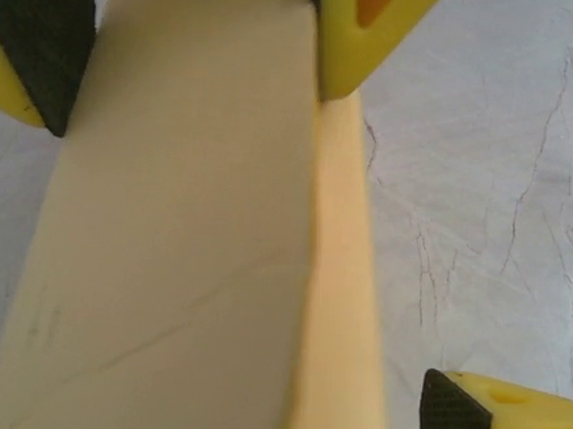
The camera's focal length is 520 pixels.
<question>Could you estimate how far the box near 185,284 is from the fingertips of the gripper? Reply in plain English.</question>
<answer>The gap is 48 millimeters.</answer>
